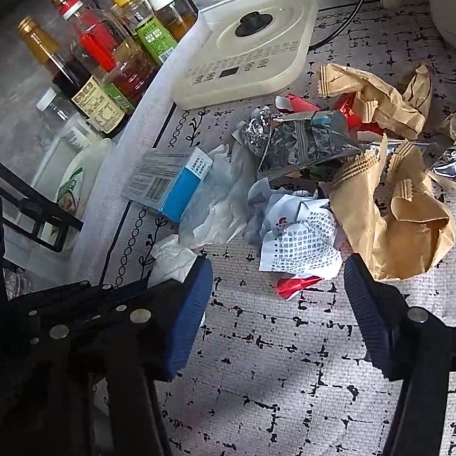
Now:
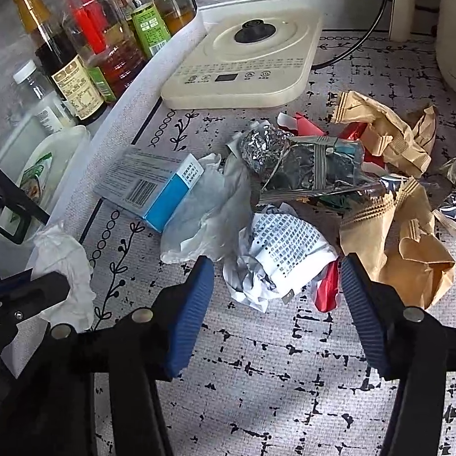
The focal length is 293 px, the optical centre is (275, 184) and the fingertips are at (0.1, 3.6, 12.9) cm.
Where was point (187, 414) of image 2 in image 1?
[206, 389]
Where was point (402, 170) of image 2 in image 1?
[399, 134]
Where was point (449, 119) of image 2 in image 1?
[450, 77]
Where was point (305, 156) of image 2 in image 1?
[288, 133]
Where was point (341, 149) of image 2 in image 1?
[318, 121]
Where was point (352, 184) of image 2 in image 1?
[331, 152]
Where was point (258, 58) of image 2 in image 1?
[257, 48]
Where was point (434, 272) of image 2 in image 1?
[431, 232]
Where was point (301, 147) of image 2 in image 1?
[284, 125]
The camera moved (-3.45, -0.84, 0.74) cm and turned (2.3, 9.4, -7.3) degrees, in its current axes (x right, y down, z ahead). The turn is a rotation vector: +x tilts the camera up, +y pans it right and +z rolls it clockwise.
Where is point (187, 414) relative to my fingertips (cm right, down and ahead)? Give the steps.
Match in image 1: (206, 389)
Lens distortion: noticeable, but triangulation still works here
Corrected for the turn = (206, 389) rotated by (-2.3, -9.4, 7.3) degrees = (120, 406)
Parallax in x = 120 − 187 = -67 px
Pixels from centre = 120 − 275 = -155 px
Depth = (focal length × move right − pixels from centre × move ahead) / parallax = (293 × (-3.45) − (-155) × 0.74) / (-67) = (-1010.85 − (-114.7)) / (-67) = -896.15 / (-67) = 13.4 cm
Right of the camera ≈ -5.5 cm
Down from the camera ≈ 14.4 cm
Offset = (right, down, depth) − fingertips = (-5.5, 14.4, 13.4) − (0.1, 3.6, 12.9) = (-5.6, 10.8, 0.5) cm
Between the fingers? no
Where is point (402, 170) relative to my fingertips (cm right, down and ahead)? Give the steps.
Match in image 1: (399, 134)
Lens distortion: noticeable, but triangulation still works here
Corrected for the turn = (399, 134) rotated by (-2.3, -9.4, 7.3) degrees = (349, 161)
Parallax in x = 349 − 402 = -53 px
Pixels from centre = 349 − 275 = 74 px
Depth = (focal length × move right − pixels from centre × move ahead) / parallax = (293 × (-3.45) − 74 × 0.74) / (-53) = (-1010.85 − 54.76) / (-53) = -1065.61 / (-53) = 20.1 cm
Right of the camera ≈ 9.2 cm
Down from the camera ≈ -1.0 cm
Offset = (right, down, depth) − fingertips = (9.2, -1.0, 20.1) − (0.1, 3.6, 12.9) = (9.1, -4.6, 7.2) cm
Between the fingers? no
